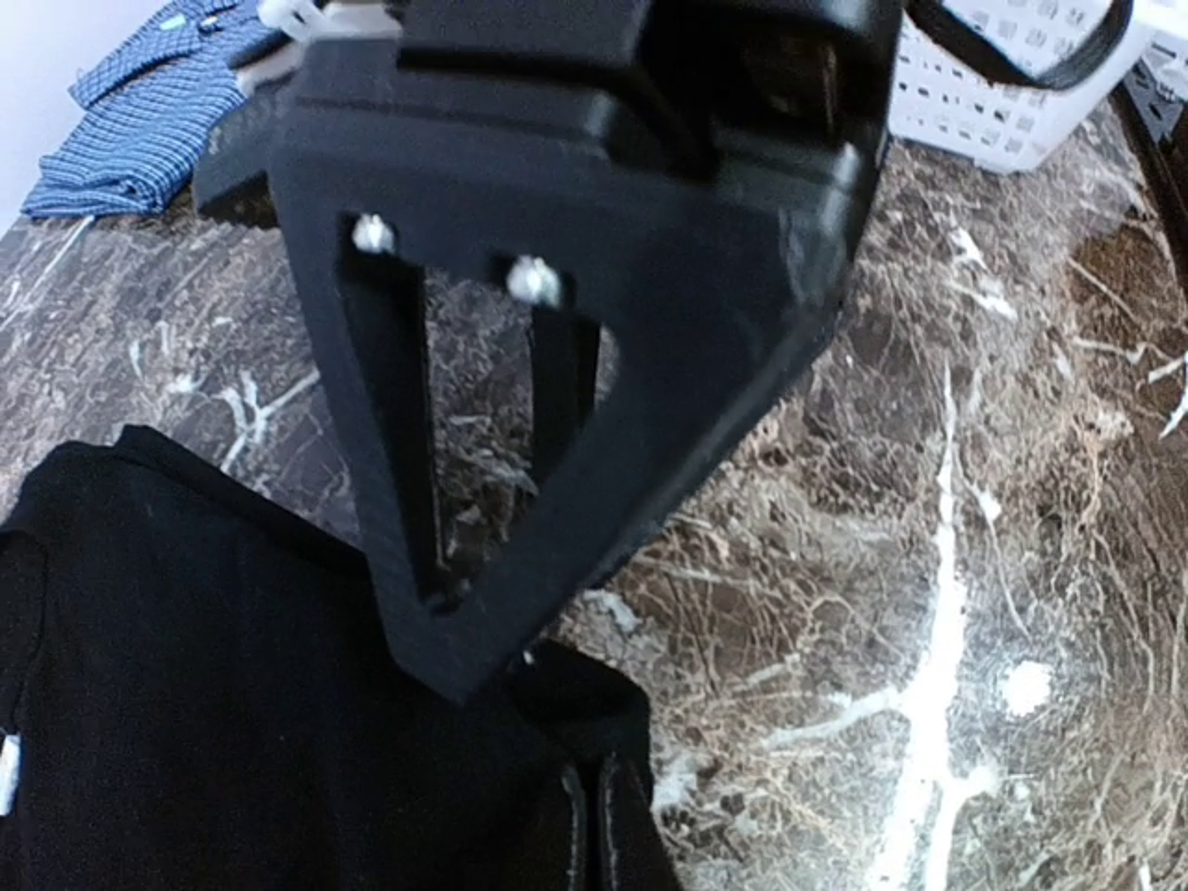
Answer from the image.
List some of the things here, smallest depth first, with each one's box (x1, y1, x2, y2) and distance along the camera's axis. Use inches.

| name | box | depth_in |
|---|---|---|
| white plastic basket | [891, 0, 1188, 173] | 7.5 |
| blue checkered shirt | [22, 0, 271, 217] | 11.8 |

